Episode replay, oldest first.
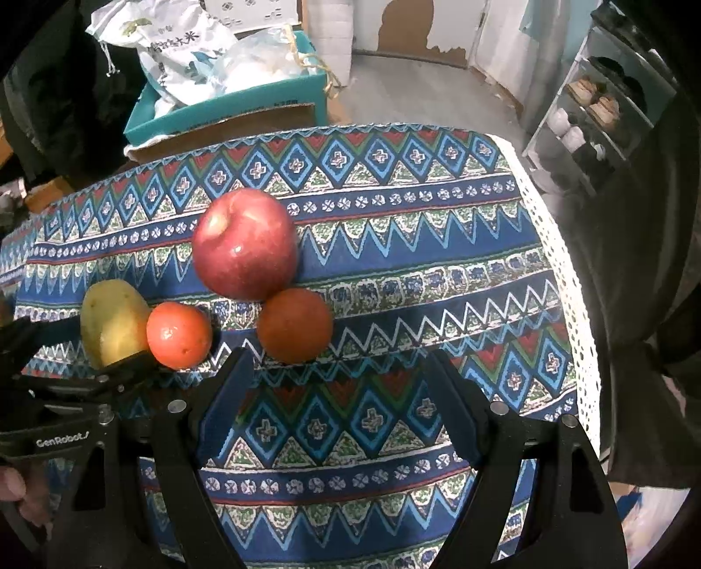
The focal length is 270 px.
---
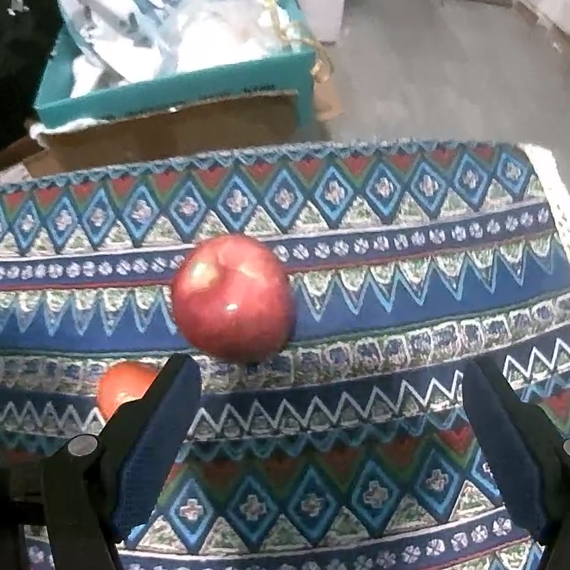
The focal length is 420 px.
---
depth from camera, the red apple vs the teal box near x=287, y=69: closer
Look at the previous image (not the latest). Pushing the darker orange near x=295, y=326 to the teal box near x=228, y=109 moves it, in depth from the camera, farther
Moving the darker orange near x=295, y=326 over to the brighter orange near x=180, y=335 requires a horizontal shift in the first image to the left.
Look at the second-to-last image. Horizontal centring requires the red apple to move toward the right.
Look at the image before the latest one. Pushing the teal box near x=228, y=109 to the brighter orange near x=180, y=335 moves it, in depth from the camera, closer
